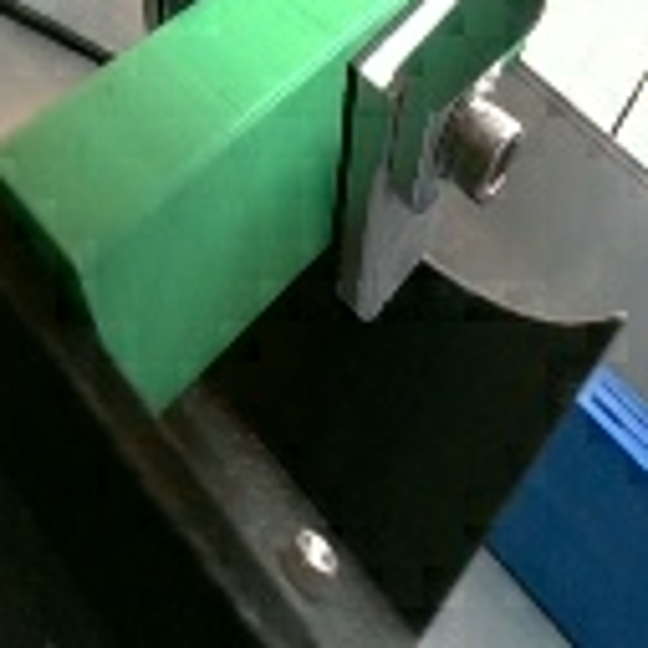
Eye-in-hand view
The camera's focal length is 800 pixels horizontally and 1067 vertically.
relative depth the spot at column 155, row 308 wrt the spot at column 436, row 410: -7.0 cm
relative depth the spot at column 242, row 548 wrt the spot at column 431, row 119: -2.4 cm
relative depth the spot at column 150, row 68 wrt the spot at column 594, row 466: -16.0 cm
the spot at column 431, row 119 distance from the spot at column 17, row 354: 6.2 cm
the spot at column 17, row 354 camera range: 10.4 cm
